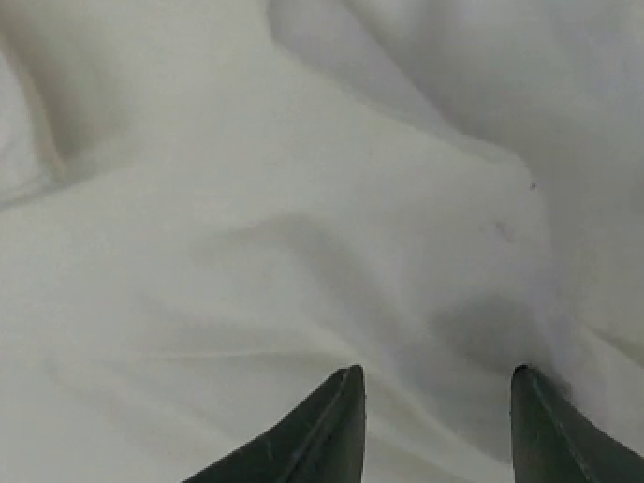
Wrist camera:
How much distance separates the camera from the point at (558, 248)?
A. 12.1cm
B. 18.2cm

B. 18.2cm

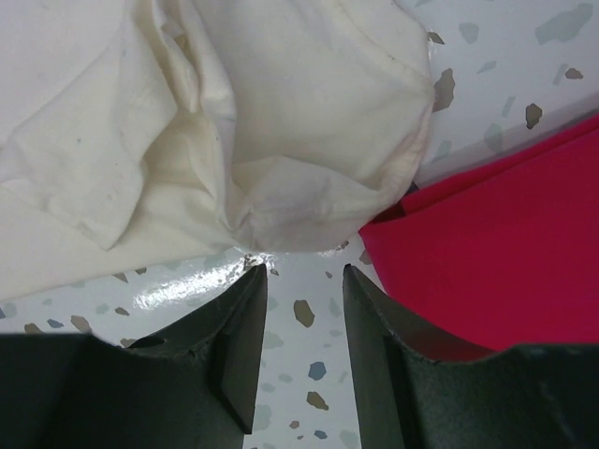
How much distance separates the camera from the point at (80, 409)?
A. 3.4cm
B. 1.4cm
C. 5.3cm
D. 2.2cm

A. 3.4cm

